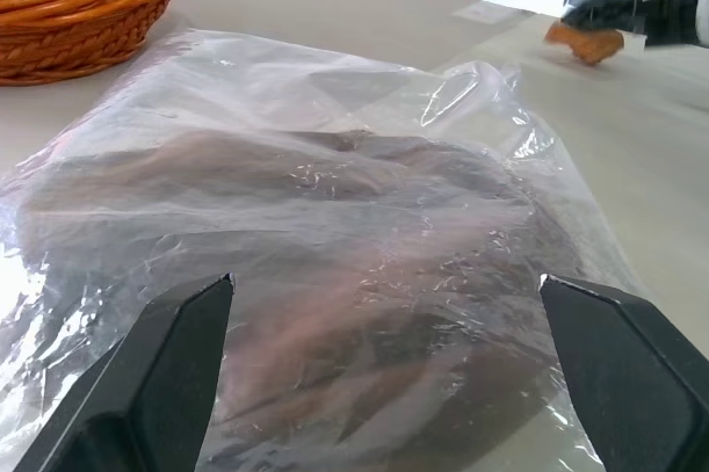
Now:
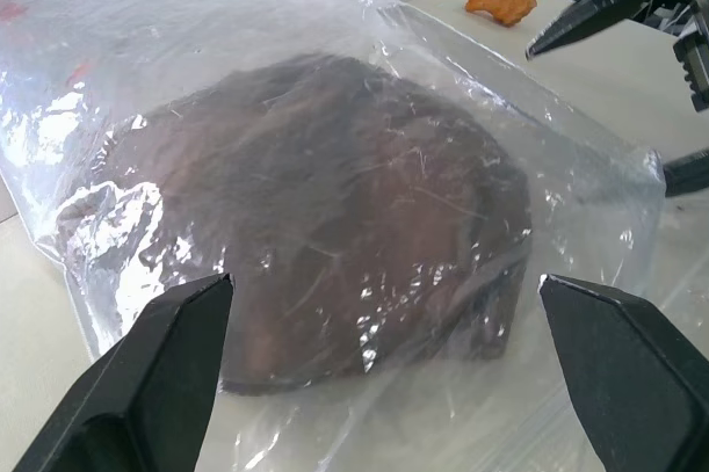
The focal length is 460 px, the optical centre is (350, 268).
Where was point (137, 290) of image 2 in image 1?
hidden
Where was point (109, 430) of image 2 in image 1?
on the gripper
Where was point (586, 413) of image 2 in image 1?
on the gripper
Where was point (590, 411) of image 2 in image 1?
on the gripper
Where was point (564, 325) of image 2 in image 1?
on the gripper
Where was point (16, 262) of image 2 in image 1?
hidden
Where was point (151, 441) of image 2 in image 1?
on the gripper
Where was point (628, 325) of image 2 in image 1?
on the gripper
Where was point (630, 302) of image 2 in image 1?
on the gripper
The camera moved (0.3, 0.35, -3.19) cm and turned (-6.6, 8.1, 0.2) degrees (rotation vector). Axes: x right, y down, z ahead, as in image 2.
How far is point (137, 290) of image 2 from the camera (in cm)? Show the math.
In image 1: hidden, so can't triangulate
Estimated depth ≈ 12.5 cm
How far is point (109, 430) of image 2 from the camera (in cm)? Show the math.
In image 1: it moves with the camera, so can't triangulate
Estimated depth ≈ 5.8 cm
